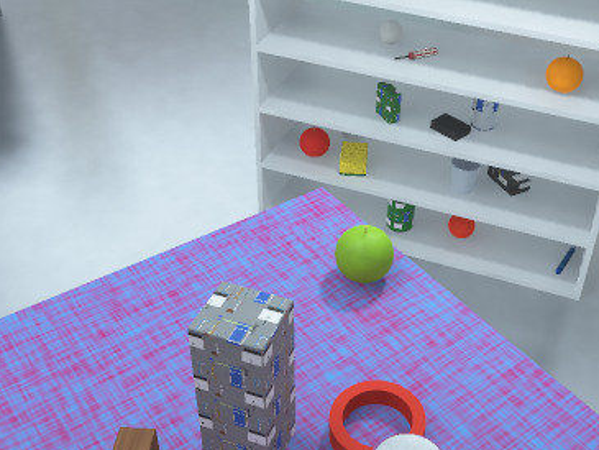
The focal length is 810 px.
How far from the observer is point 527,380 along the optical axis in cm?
93.3

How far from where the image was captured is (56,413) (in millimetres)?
915

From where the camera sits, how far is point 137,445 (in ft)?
2.71

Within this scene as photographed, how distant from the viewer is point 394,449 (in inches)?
28.87

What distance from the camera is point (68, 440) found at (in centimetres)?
88.6

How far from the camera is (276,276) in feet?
3.55

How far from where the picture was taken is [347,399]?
887 millimetres

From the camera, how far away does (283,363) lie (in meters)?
0.78

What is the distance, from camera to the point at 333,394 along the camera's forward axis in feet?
3.03
